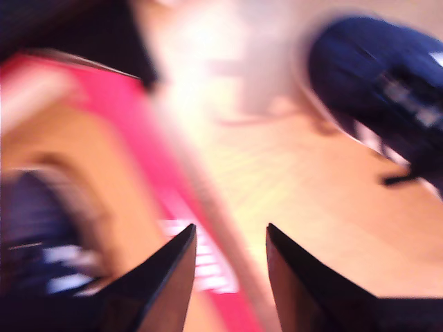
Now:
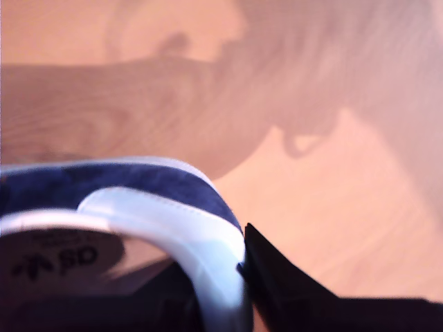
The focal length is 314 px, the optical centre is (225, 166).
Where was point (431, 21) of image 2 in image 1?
out of view
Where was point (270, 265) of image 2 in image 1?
on the gripper
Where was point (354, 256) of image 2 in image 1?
out of view
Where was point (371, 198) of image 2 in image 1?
out of view
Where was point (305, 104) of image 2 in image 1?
out of view
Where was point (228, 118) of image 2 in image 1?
out of view
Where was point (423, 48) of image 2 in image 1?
out of view
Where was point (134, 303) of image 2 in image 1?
on the gripper
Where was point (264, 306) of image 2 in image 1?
on the gripper
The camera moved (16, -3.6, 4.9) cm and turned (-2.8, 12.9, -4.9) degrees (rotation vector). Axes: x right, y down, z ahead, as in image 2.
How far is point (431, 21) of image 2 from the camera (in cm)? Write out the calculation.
Match in image 1: out of view, so can't triangulate
Estimated depth ≈ 23.9 cm
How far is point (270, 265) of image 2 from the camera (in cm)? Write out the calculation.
Match in image 1: it moves with the camera, so can't triangulate
Estimated depth ≈ 9.4 cm
